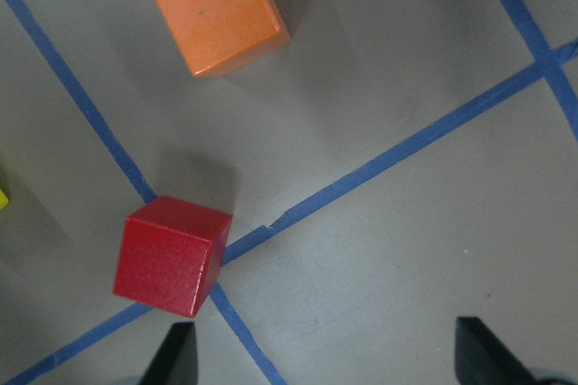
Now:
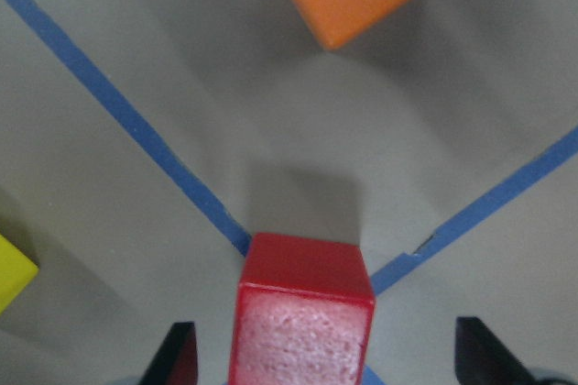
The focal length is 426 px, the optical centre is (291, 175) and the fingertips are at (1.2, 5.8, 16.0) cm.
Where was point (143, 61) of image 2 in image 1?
[98, 67]
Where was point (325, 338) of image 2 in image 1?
[178, 264]
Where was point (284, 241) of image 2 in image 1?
[177, 203]
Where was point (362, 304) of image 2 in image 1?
[204, 243]
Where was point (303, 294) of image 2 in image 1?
[166, 231]
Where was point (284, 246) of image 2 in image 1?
[174, 205]
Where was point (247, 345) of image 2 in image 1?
[127, 262]
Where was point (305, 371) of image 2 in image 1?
[164, 285]
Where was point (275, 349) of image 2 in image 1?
[145, 267]
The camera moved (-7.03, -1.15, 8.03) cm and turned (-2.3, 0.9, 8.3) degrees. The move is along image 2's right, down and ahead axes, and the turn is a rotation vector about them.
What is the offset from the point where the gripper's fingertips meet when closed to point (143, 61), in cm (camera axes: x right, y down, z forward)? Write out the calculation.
In image 1: (98, 67)
Lens distortion: small
With the camera's turn undone = (98, 67) rotated by (2.3, -0.9, -8.3) degrees = (73, 78)
Shift in x = 73 − 143 = -70 px
Pixels from centre = 73 − 291 = -218 px
Depth = (focal length × move right − pixels from centre × move ahead) ÷ shift = (426 × (-7.03) − (-218) × 8.03) ÷ (-70) = (-2994.78 − (-1750.54)) ÷ (-70) = -1244.24 ÷ (-70) = 17.8 cm
Right of the camera = (x − centre x) × depth ÷ focal length = (143 − 291) × 17.8 ÷ 426 = -6.2 cm
Down from the camera = (y − centre y) × depth ÷ focal length = (61 − 175) × 17.8 ÷ 426 = -4.8 cm
From the fingertips = (right, down, depth) − fingertips = (-6.2, -4.8, 17.8) − (1.2, 5.8, 16.0) = (-7.4, -10.6, 1.8) cm
Between the fingers? no
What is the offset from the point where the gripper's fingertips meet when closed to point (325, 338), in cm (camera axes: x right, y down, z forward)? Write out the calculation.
In image 1: (178, 264)
Lens distortion: small
With the camera's turn undone = (178, 264) rotated by (2.3, -0.9, -8.3) degrees = (185, 262)
Shift in x = 185 − 325 = -140 px
Pixels from centre = 185 − 291 = -106 px
Depth = (focal length × move right − pixels from centre × move ahead) ÷ shift = (426 × (-7.03) − (-106) × 8.03) ÷ (-140) = (-2994.78 − (-851.18)) ÷ (-140) = -2143.6 ÷ (-140) = 15.3 cm
Right of the camera = (x − centre x) × depth ÷ focal length = (325 − 291) × 15.3 ÷ 426 = 1.2 cm
Down from the camera = (y − centre y) × depth ÷ focal length = (338 − 175) × 15.3 ÷ 426 = 5.9 cm
From the fingertips = (right, down, depth) − fingertips = (1.2, 5.9, 15.3) − (1.2, 5.8, 16.0) = (0.0, 0.1, -0.7) cm
Between the fingers? yes
